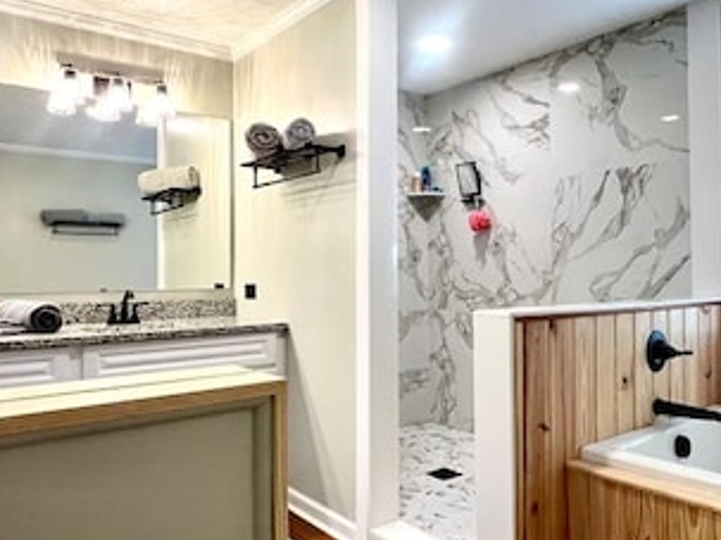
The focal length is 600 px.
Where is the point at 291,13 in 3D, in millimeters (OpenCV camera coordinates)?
(-312, -1194, 2780)

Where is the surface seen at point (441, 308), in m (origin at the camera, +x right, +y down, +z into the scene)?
(0.55, 0.25, 4.01)

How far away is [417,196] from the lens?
3.96 meters

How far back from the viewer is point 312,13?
2679 mm

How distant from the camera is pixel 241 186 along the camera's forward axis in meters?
3.22

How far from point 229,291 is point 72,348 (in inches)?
40.1

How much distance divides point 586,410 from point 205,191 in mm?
2207

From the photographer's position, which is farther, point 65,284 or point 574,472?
point 65,284

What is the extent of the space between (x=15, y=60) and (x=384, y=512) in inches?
99.8

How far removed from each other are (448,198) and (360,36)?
68.2 inches

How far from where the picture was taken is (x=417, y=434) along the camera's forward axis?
12.6 ft

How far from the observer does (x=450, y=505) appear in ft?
8.77

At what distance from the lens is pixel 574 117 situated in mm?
3151

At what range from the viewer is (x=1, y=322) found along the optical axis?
8.33ft

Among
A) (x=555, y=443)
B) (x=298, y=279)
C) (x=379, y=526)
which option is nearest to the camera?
(x=555, y=443)

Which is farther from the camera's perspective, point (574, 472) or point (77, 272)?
point (77, 272)

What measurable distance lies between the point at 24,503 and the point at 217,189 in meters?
2.64

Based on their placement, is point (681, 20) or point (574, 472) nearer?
point (574, 472)

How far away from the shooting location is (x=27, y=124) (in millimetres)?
2815

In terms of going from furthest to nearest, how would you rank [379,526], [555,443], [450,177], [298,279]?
1. [450,177]
2. [298,279]
3. [379,526]
4. [555,443]

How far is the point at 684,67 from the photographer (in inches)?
104

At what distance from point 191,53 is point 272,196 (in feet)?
3.06

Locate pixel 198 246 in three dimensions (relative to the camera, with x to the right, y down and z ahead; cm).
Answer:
(-84, -13, 320)
